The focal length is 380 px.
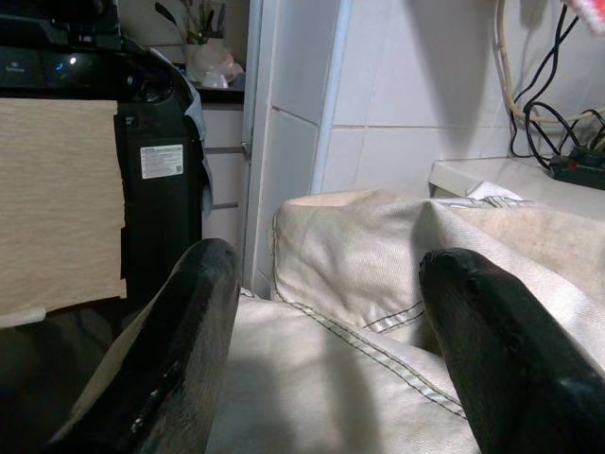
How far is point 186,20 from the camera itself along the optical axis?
141.1 centimetres

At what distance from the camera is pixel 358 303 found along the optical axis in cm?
18.7

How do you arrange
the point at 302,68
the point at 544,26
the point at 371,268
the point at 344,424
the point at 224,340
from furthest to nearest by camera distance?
the point at 544,26 → the point at 302,68 → the point at 371,268 → the point at 344,424 → the point at 224,340

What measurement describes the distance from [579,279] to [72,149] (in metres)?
0.525

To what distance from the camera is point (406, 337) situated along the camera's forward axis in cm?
17.1

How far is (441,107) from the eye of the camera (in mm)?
526

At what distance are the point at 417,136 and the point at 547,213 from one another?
338 mm

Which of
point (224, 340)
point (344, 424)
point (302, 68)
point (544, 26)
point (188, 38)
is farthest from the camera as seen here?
point (188, 38)

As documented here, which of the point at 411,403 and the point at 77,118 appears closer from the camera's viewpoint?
the point at 411,403

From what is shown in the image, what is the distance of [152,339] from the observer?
61 millimetres

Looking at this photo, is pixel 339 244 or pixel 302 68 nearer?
pixel 339 244

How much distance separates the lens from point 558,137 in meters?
0.669

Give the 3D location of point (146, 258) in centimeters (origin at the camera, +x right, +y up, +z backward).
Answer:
(-24.1, -6.1, -59.4)

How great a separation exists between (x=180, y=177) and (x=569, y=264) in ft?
1.683

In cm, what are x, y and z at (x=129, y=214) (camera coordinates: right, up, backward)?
(-24.7, 0.8, -55.0)

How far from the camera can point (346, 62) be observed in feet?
1.352

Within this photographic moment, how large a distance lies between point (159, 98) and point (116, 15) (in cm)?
36.7

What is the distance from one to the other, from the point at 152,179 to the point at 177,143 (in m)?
0.063

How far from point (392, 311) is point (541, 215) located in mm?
102

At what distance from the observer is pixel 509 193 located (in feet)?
1.038

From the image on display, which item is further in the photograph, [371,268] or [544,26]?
[544,26]

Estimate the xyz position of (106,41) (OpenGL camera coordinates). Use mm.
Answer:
(-395, 362, -775)

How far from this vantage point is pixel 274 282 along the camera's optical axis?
0.764 ft
